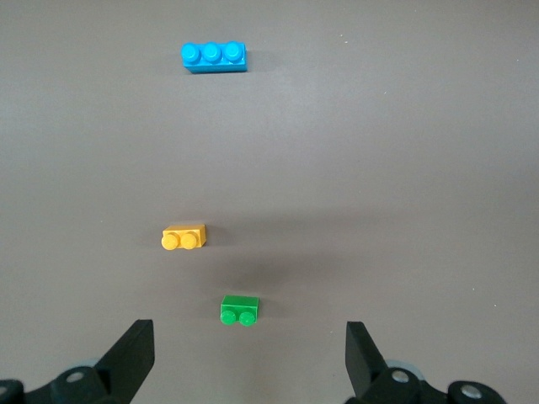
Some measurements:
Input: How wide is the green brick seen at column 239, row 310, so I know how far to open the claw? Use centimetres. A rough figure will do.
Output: 6
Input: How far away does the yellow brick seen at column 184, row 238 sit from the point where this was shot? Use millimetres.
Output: 524
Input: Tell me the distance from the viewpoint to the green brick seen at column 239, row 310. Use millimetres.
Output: 562
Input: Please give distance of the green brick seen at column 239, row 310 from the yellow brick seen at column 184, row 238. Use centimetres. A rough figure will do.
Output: 16
